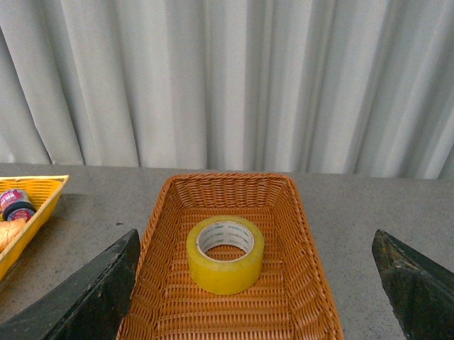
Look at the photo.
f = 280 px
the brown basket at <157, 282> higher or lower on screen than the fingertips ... Lower
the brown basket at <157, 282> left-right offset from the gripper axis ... Left by 0.105m
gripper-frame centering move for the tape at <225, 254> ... Left by 0.011m, down by 0.271m
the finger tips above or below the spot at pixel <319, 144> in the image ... Below
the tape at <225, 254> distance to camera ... 0.454m
